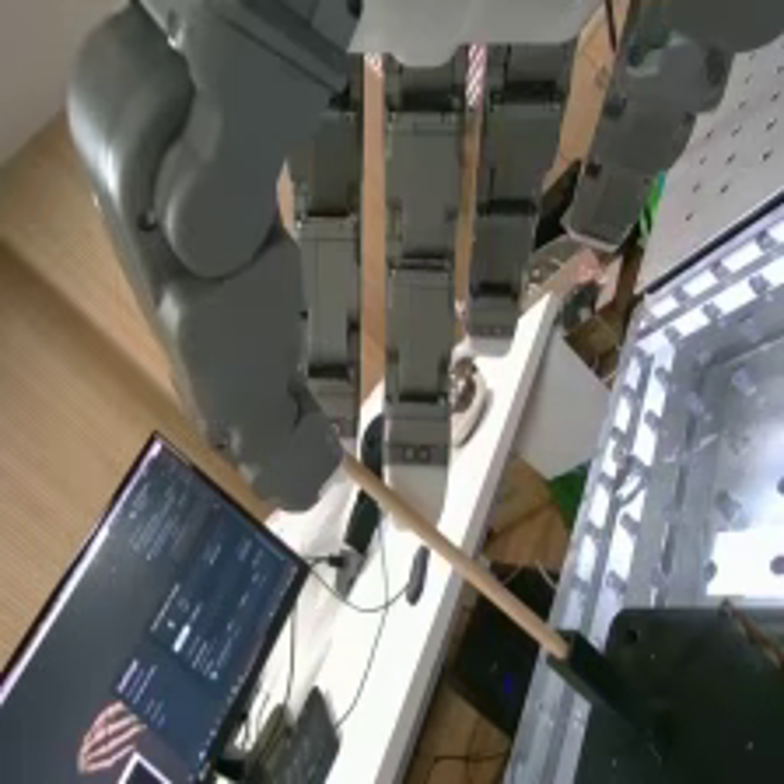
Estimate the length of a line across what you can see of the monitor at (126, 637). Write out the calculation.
Real size ≈ 32.8 cm
Opposite edges: (54, 591), (240, 709)
Size in the image = √((240 − 54)² + (709 − 591)²) = 220 px
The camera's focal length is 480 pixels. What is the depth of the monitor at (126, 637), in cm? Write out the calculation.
Distance = focal length × real size / size in the image = 480 × 32.8 / 220 = 71.6 cm
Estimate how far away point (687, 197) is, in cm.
35.0
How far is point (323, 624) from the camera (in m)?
0.897
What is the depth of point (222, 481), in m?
2.547
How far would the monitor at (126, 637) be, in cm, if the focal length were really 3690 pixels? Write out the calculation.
Distance = focal length × real size / size in the image = 3690 × 32.8 / 220 = 550.1 cm
